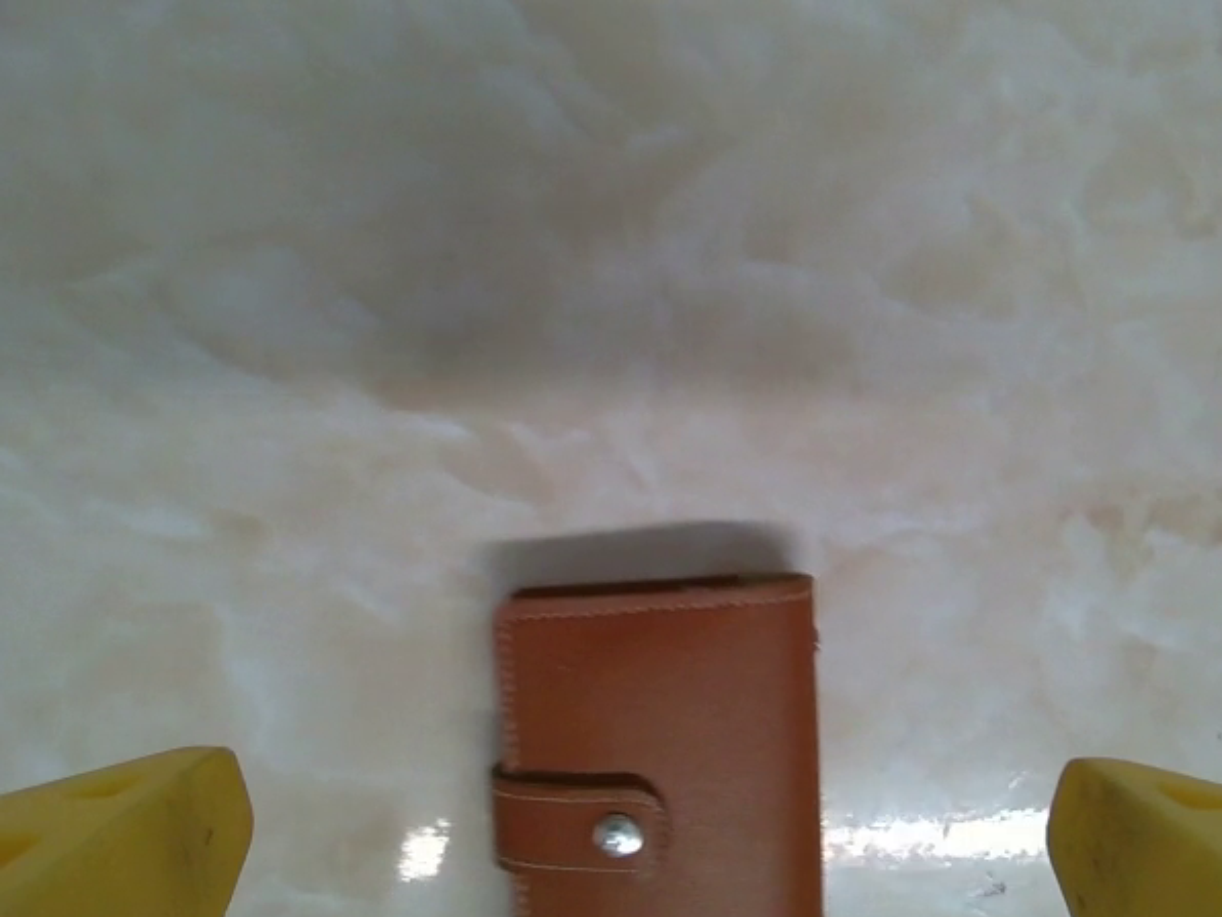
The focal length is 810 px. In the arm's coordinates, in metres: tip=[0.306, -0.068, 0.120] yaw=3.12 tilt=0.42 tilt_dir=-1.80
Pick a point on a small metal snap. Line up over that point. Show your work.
Small metal snap: pixel (616, 833)
Going straight down, the gripper lands at: (611, 637)
Offset right in the picture ~ 0.001 m
Offset up in the picture ~ -0.043 m
Picture right, in the arm's axes = (cos(yaw), sin(yaw)) = (cos(3.12), sin(3.12)) = (-1.000, 0.022)
Picture up, in the arm's axes = (-sin(yaw), cos(yaw)) = (-0.022, -1.000)
Move = offset right * picture right + offset up * picture up = 0.001 * (-1.000, 0.022) + (-0.043) * (-0.022, -1.000) = (0.000, 0.043) m
Goal = tip + move = (0.306, -0.068) + (0.000, 0.043) = (0.306, -0.025) m
Distance to move = sqrt(0.000**2 + 0.043**2) = 0.043 m
Lined up to begin with (within 0.02 m)? 0.043 >= 0.02, so no
